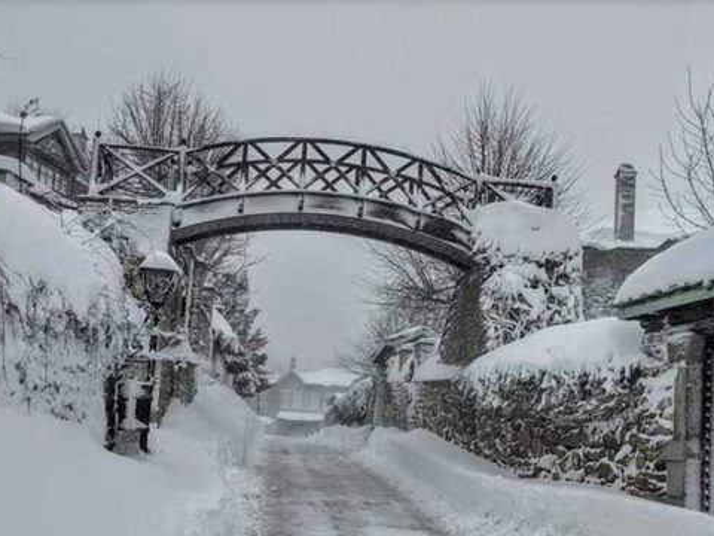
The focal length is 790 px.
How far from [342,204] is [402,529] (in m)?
7.81

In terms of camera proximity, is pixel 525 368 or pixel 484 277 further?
pixel 484 277

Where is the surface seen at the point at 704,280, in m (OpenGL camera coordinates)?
(3.10, -0.11, -7.02)

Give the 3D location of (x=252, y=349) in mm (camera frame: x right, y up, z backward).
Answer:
(-5835, -4510, -43782)

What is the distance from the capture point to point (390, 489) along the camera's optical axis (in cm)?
1446

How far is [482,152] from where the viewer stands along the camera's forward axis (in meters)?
23.6

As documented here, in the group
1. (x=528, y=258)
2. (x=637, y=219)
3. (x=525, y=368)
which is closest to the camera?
(x=525, y=368)

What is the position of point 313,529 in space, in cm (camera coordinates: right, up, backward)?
(-54, -321, -967)

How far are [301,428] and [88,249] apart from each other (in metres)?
66.6

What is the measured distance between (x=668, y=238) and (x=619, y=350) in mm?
22289

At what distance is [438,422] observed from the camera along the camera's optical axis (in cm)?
1738

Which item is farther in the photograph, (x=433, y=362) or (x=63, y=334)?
(x=433, y=362)

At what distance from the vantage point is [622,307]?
8672 millimetres

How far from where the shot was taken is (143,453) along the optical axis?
365 inches

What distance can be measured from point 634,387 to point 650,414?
17.2 inches

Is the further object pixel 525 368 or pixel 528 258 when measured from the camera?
pixel 528 258

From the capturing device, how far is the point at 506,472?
11938mm

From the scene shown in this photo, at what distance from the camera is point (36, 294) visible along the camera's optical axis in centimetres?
670

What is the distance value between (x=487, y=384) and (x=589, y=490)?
4.63m

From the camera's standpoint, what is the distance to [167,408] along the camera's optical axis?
15.2 metres

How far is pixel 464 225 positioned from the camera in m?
16.6

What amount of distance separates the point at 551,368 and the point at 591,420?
3.97 feet

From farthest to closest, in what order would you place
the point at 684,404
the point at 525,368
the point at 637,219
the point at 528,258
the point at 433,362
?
the point at 637,219 → the point at 433,362 → the point at 528,258 → the point at 525,368 → the point at 684,404
